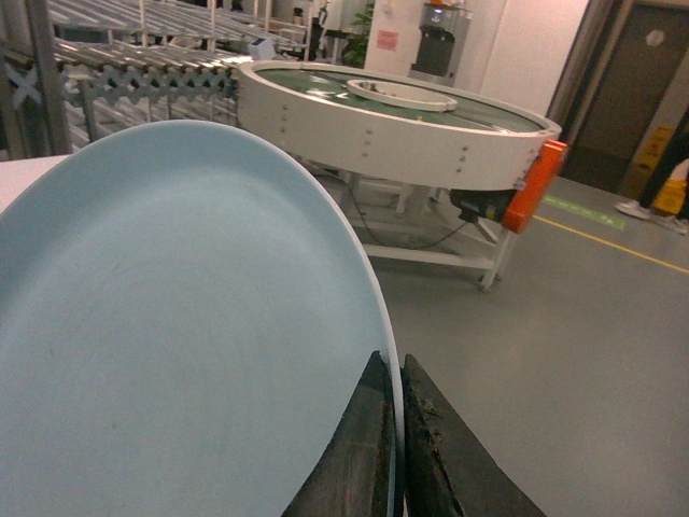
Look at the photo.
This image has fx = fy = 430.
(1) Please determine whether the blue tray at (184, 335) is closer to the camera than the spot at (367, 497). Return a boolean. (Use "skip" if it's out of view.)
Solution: False
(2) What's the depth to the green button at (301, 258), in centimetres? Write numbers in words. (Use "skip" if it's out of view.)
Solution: skip
